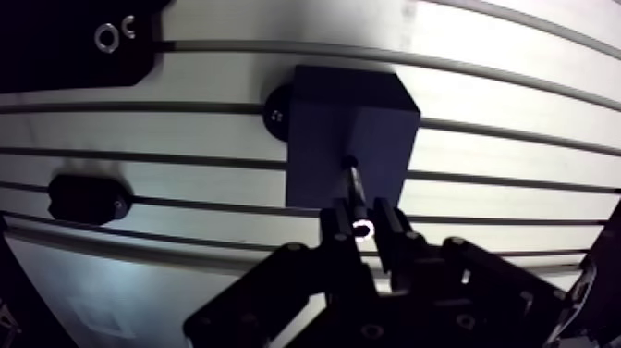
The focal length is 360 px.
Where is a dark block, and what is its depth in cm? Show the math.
Position in the image: (354, 118)
Edges: (288, 135), (413, 144)
Apparent span = sqrt((413 - 288)**2 + (144 - 135)**2) = 125 px
Physical span ~ 7.3 cm
Distance from the camera = focal length * physical span / apparent span = 360 * 7.3 / 125 = 21.0 cm
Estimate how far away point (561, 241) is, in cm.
34.1
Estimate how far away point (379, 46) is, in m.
0.235
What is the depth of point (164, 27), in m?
0.232
